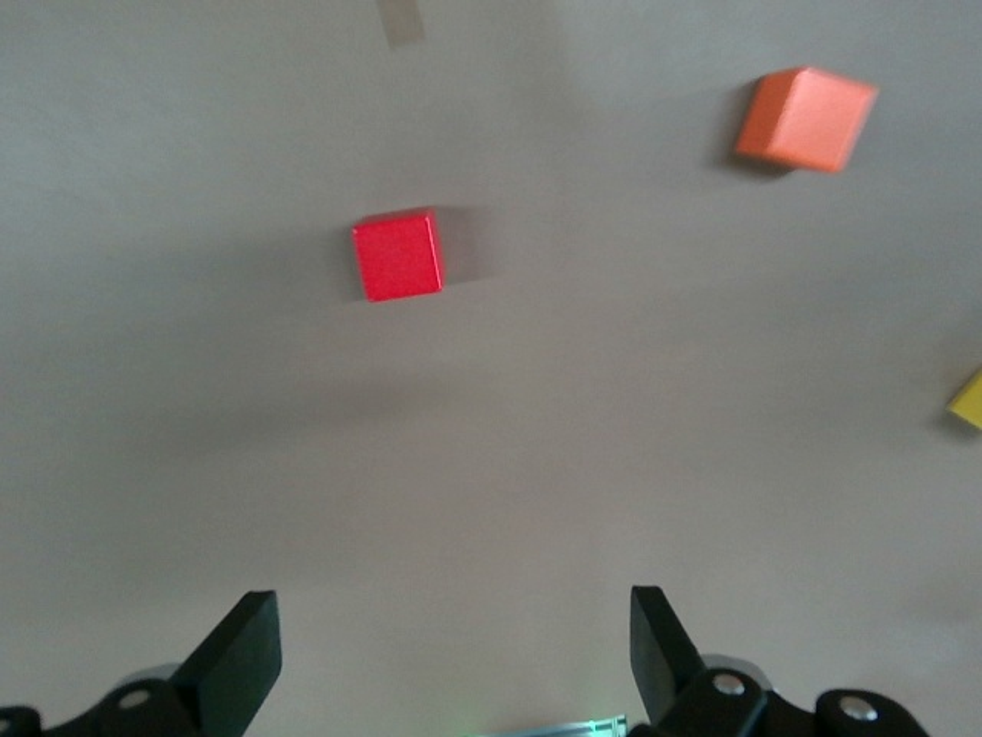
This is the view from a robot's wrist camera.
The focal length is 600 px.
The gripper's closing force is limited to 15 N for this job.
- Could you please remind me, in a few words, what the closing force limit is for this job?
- 15 N
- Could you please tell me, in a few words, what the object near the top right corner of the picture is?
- An orange cube
- How far in front of the end effector tip, along its axis, is the red block seen at column 399, row 255?
- 21.7 centimeters
- What forward advance puts the fingertips level with the orange cube seen at column 804, row 117?
- 20.4 centimeters
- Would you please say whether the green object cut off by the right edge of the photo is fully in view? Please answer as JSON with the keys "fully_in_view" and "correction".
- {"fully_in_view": false, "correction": "The object cut off by the right edge is yellow, not green."}
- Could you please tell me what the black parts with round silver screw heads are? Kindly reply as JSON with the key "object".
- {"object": "gripper fingers"}
